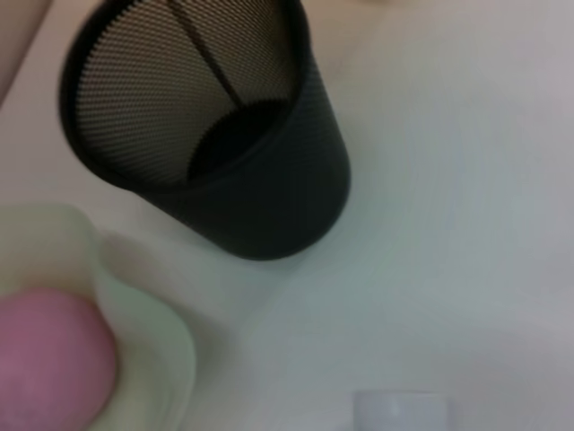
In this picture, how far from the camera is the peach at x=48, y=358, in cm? The depth is 22.2 centimeters.
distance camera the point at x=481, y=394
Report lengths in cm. 21.4 centimeters, roughly.
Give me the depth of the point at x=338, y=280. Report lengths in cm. Somewhere near 24.2 centimeters.
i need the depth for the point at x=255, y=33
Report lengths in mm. The point at x=255, y=33 sits about 214 millimeters away.
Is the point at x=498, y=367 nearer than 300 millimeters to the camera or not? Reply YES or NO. YES
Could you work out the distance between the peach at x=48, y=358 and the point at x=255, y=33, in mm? Straight line: 153 millimeters.
